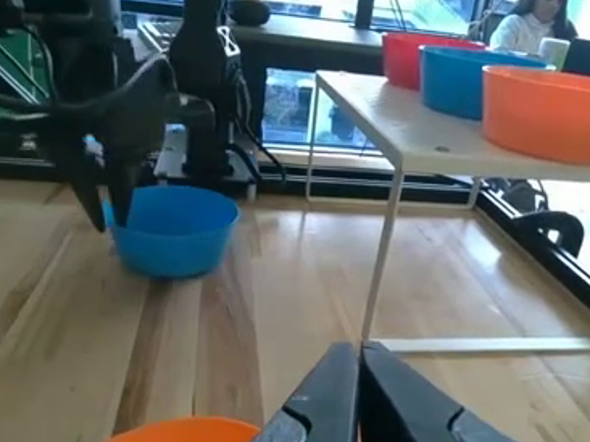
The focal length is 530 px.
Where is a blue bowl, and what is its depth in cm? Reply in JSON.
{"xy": [174, 237], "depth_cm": 43.1}
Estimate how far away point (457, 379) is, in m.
0.381
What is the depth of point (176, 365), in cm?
36.2
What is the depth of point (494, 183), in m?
0.731
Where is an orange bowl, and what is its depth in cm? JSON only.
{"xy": [565, 118], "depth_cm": 33.4}
